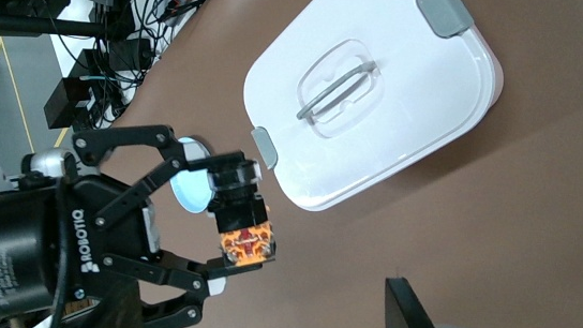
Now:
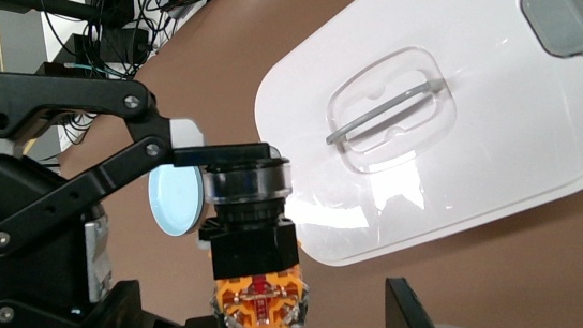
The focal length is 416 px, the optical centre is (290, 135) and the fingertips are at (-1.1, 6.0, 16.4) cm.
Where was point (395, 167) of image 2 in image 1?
[349, 131]
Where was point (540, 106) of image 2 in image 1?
[437, 75]
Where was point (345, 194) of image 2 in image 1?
[317, 155]
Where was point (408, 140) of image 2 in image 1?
[356, 110]
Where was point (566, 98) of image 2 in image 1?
[451, 67]
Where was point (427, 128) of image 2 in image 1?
[367, 99]
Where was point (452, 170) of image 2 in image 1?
[387, 128]
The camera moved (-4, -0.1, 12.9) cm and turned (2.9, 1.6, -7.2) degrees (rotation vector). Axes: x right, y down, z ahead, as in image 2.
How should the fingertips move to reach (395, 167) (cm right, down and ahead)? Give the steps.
In image 1: (349, 131)
Lens distortion: small
Without the rotation = (349, 131) rotated by (-2.9, -1.6, 7.2) degrees = (336, 159)
Shift in x = 336 − 395 = -59 px
Pixels from centre = 336 − 290 = 46 px
Depth = (focal length × move right − pixels from centre × move ahead) / shift = (416 × (-4) − 46 × 12.9) / (-59) = (-1664 − 593.4) / (-59) = -2257.4 / (-59) = 38.3 cm
Right of the camera = (x − centre x) × depth / focal length = (395 − 290) × 38.3 / 416 = 9.7 cm
Down from the camera = (y − centre y) × depth / focal length = (167 − 135) × 38.3 / 416 = 2.9 cm
Offset = (right, down, depth) − fingertips = (9.7, 2.9, 38.3) − (-1.1, 6.0, 16.4) = (10.8, -3.1, 21.9) cm
Between the fingers? no
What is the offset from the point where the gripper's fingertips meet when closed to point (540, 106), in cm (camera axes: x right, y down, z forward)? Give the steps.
In image 1: (437, 75)
Lens distortion: small
Without the rotation = (437, 75) rotated by (-2.9, -1.6, 7.2) degrees = (428, 115)
Shift in x = 428 − 540 = -112 px
Pixels from centre = 428 − 290 = 138 px
Depth = (focal length × move right − pixels from centre × move ahead) / shift = (416 × (-4) − 138 × 12.9) / (-112) = (-1664 − 1780.2) / (-112) = -3444.2 / (-112) = 30.8 cm
Right of the camera ≈ 18.7 cm
Down from the camera ≈ -2.2 cm
Offset = (right, down, depth) − fingertips = (18.7, -2.2, 30.8) − (-1.1, 6.0, 16.4) = (19.8, -8.2, 14.4) cm
Between the fingers? no
